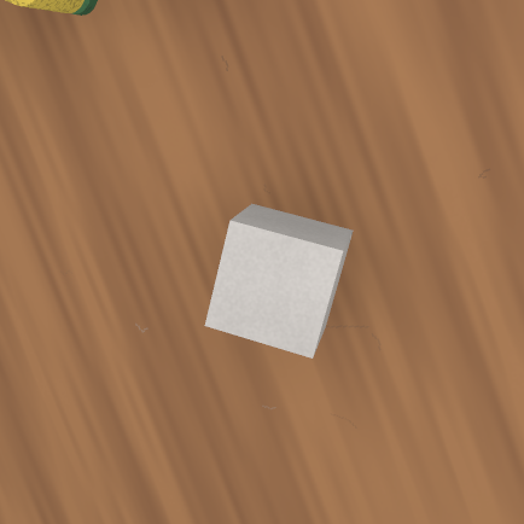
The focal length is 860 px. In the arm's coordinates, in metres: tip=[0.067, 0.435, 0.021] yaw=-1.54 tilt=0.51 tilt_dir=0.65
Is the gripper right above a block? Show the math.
Block: at (278, 279)
Spot straight below the gripper: (369, 380)
Gap right in the image ≈ -0.018 m
Gap up in the image ≈ 0.025 m
Image right, in the arm's axes = (cos(yaw), sin(yaw)) = (cos(-1.54), sin(-1.54)) = (0.031, -1.000)
Image up, in the arm's axes = (-sin(yaw), cos(yaw)) = (1.000, 0.031)
Move = gap right × image right + gap up × image up = -0.018 × (0.031, -1.000) + 0.025 × (1.000, 0.031) = (0.024, 0.019) m
Goal = tip + move = (0.067, 0.435) + (0.024, 0.019) = (0.091, 0.454) m
Length of the move = √(0.024² + 0.019²) = 0.031 m
Lined up (within 0.02 m)? 0.031 ≥ 0.02, so no
